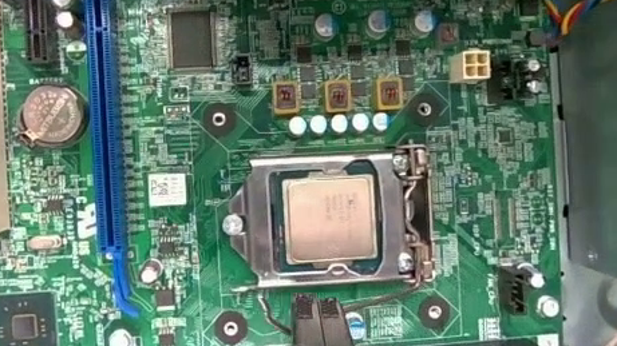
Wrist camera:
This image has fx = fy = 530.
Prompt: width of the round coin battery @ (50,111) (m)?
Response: Around 0.022 m across.

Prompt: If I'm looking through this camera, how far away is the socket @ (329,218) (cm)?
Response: Depth: 18.7 cm.

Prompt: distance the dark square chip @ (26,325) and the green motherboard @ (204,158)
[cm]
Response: 8.6 cm or so.

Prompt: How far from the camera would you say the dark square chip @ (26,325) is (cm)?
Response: Maybe 18.5 cm.

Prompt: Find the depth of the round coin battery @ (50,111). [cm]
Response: It's roughly 18.1 cm from the lens.

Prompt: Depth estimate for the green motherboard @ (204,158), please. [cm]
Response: Maybe 19.0 cm.

